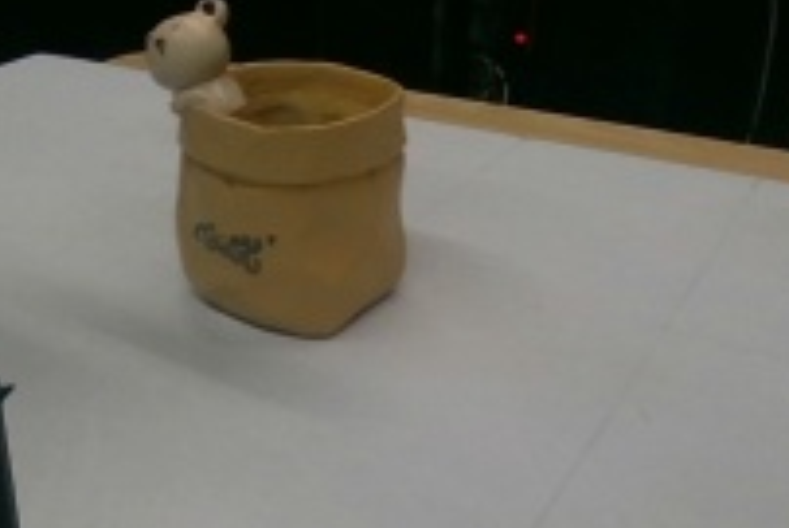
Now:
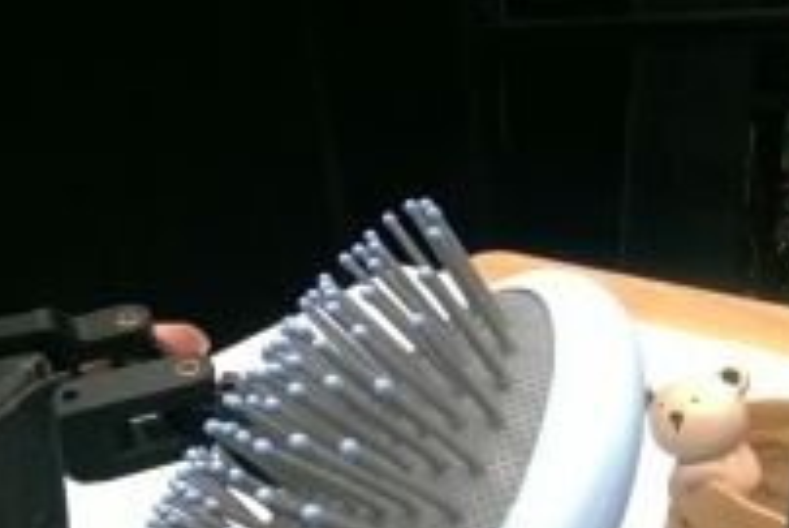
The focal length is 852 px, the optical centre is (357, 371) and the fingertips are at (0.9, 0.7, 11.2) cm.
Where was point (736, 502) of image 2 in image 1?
[215, 119]
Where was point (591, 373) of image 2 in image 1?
out of view
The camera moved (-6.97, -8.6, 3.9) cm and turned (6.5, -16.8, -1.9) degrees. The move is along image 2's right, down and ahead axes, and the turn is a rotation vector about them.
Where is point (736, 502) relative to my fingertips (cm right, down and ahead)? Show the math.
Match in image 1: (215, 119)
Lens distortion: small
Corrected for the turn = (215, 119) rotated by (-6.5, 16.8, 1.9) degrees = (474, 222)
Parallax in y = 222 − 502 = -280 px
Pixels from centre = 222 − 371 = -149 px
Depth = (focal length × move down − pixels from centre × move ahead) ÷ parallax = (852 × (-8.6) − (-149) × 3.9) ÷ (-280) = (-7327.2 − (-581.1)) ÷ (-280) = -6746.1 ÷ (-280) = 24.1 cm
Right of the camera = (x − centre x) × depth ÷ focal length = (736 − 357) × 24.1 ÷ 852 = 10.7 cm
Down from the camera = (y − centre y) × depth ÷ focal length = (502 − 371) × 24.1 ÷ 852 = 3.7 cm
From the fingertips = (right, down, depth) − fingertips = (10.7, 3.7, 24.1) − (0.9, 0.7, 11.2) = (9.8, 3.0, 12.9) cm
Would closing now pinch that exact spot? no
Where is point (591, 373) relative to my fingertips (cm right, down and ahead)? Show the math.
Match in image 1: out of view, so can't triangulate
Depth by eye ≈ 8.1 cm
Right of the camera = (x − centre x) × depth ÷ focal length = (591 − 357) × 8.1 ÷ 852 = 2.2 cm
Down from the camera = (y − centre y) × depth ÷ focal length = (373 − 371) × 8.1 ÷ 852 = 0.0 cm
From the fingertips = (right, down, depth) − fingertips = (2.2, 0.0, 8.1) − (0.9, 0.7, 11.2) = (1.3, -0.7, -3.1) cm
Would closing now pinch that exact spot? maybe
